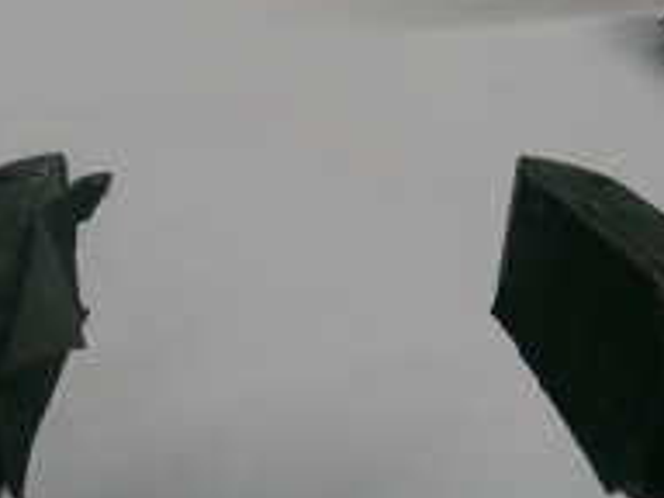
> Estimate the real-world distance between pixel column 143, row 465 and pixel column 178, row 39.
I'd say 17.4 centimeters.
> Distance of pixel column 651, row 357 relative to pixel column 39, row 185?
Somewhere around 7.5 centimeters.
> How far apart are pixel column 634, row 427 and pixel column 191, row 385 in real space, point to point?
9.9 centimeters or so.
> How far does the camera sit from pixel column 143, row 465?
Pixel column 143, row 465 sits about 14.5 centimeters away.
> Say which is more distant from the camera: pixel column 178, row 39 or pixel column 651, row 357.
Probably pixel column 178, row 39.
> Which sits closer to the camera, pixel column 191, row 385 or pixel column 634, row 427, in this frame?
It looks like pixel column 634, row 427 is nearer.
